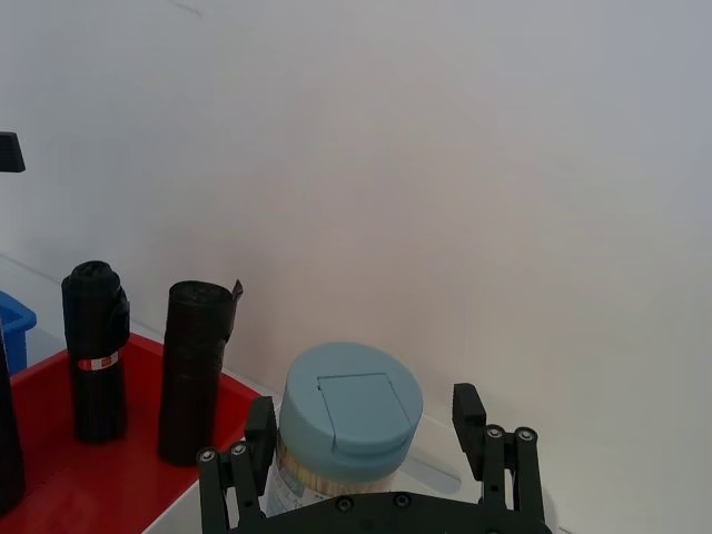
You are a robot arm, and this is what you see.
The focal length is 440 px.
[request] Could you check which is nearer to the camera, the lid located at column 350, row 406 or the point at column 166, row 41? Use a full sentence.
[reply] Checking the lid located at column 350, row 406 against the point at column 166, row 41, the one with less depth is the lid located at column 350, row 406.
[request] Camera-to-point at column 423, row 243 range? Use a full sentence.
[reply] Looking through the camera, the point at column 423, row 243 is about 0.370 m away.
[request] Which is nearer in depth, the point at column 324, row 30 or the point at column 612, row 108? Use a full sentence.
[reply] Weighing the point at column 324, row 30 against the point at column 612, row 108 for camera distance, the nearer is the point at column 612, row 108.
